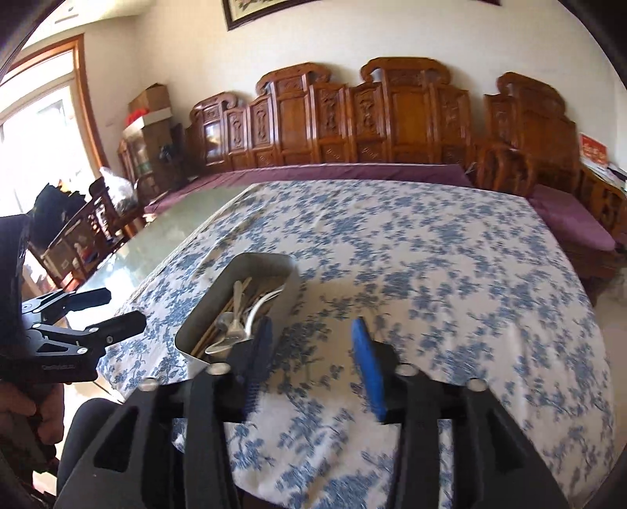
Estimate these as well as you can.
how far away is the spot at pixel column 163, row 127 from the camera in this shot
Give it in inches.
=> 60.8
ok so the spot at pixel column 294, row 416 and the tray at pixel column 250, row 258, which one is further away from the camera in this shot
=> tray at pixel column 250, row 258
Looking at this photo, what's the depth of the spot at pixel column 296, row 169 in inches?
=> 53.1
